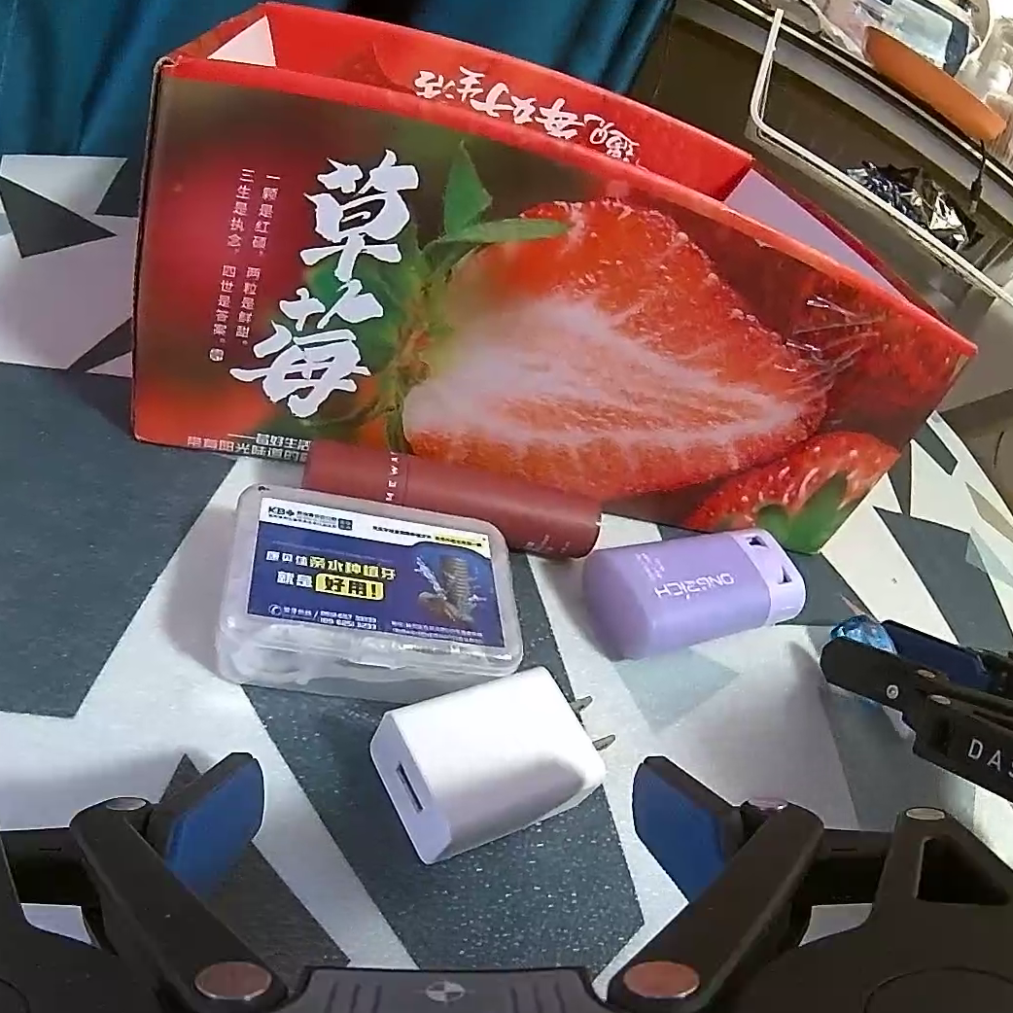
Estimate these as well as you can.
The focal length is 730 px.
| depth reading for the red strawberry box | 7 inches. |
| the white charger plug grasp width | 2 inches. |
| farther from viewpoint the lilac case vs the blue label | The lilac case. |
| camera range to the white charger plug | 7 inches. |
